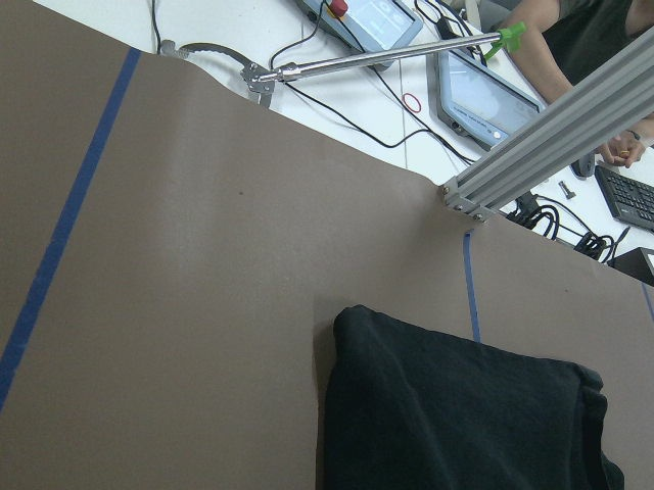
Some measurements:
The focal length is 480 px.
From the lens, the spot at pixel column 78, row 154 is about 36.0 cm away.
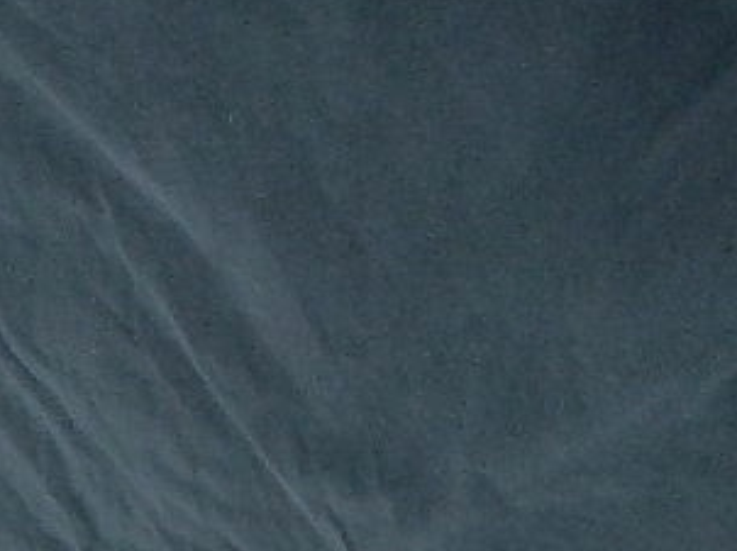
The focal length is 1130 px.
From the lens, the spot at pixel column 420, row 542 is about 34.0 cm away.
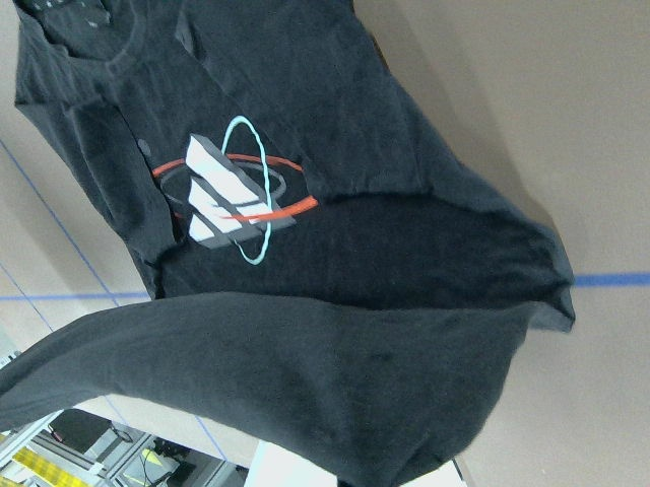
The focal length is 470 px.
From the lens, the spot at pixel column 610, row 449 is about 38.4 cm away.
